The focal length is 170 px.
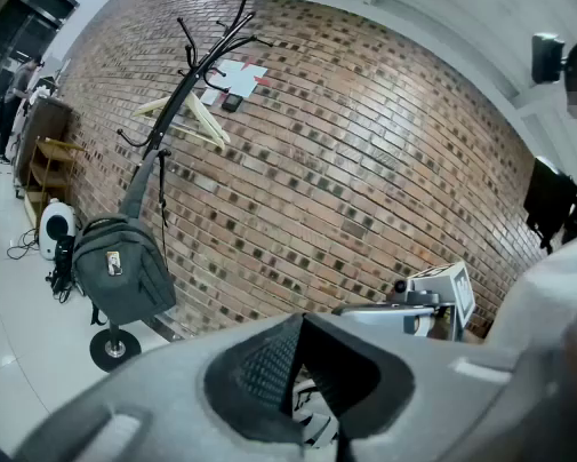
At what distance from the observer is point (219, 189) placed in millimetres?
790

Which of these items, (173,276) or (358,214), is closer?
(358,214)

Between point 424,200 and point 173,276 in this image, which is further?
point 173,276

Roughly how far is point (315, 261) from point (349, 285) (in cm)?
20.2

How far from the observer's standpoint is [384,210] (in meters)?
0.728

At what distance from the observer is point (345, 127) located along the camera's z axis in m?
0.714

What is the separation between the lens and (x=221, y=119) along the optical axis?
76.3cm

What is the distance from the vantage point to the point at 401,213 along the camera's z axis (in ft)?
2.363

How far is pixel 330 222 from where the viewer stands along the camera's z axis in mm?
755

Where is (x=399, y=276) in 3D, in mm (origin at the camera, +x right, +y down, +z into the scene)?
(550, 227, 743)

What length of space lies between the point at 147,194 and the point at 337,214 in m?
1.031

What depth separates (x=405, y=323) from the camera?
131mm

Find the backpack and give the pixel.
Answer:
(120,270)

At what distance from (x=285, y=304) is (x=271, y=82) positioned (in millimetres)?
1121

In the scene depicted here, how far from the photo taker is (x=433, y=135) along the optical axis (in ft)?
2.189

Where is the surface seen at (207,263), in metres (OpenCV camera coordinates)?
(-0.409, 0.162, 0.825)

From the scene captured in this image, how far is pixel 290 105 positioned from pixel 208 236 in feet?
2.446

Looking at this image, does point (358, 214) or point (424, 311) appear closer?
point (424, 311)
